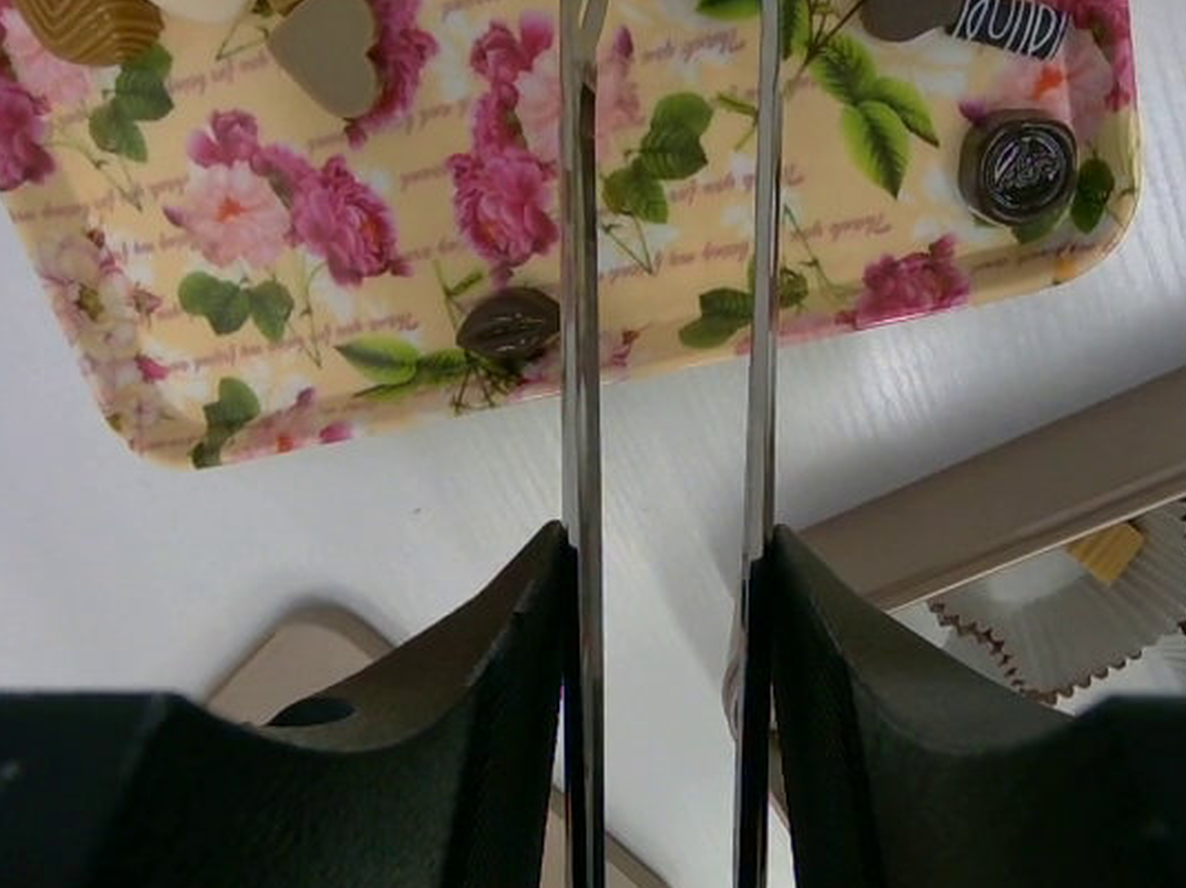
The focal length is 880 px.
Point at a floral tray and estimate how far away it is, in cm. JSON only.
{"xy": [263, 269], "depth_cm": 25.4}
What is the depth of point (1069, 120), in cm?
21.4
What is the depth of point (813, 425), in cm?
25.0
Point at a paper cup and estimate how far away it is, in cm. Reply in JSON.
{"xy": [1067, 627], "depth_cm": 24.6}
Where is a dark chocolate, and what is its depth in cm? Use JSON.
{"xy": [1022, 154], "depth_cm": 20.4}
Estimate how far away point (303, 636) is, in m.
0.294
